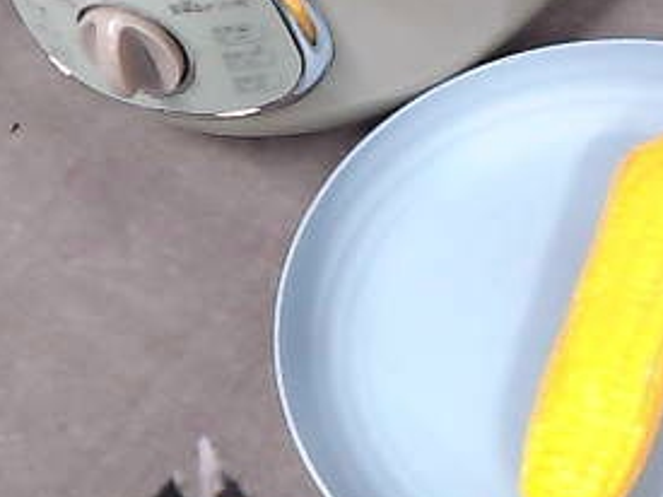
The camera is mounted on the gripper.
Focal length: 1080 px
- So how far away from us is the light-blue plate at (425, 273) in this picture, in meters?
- 0.387 m
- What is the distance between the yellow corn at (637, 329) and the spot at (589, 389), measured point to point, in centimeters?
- 2.2 cm
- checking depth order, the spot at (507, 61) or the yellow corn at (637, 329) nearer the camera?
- the yellow corn at (637, 329)
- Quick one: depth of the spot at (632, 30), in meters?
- 0.421 m
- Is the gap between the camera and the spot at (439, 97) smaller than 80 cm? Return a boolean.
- true
